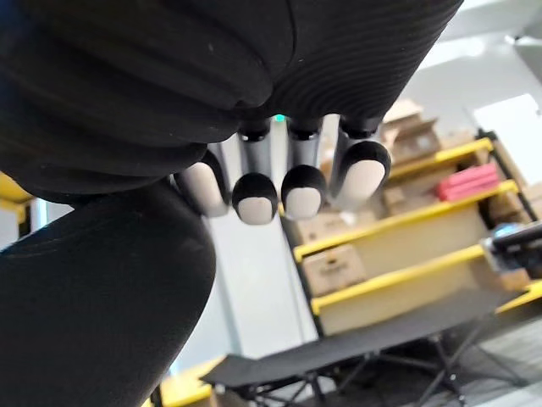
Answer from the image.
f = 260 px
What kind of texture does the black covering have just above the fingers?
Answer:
Fine ridges
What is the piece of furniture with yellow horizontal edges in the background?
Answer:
A shelving unit
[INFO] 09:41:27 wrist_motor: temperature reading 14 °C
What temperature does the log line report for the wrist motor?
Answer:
The log line reports a wrist motor temperature of 14 °C.
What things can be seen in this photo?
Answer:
Robot fingers, shelves, cardboard boxes, a folding cot, a pink item, floor
How far from the camera would you say the point at x=143, y=277 is? No need to be exact.
Answer:
0.07 meters
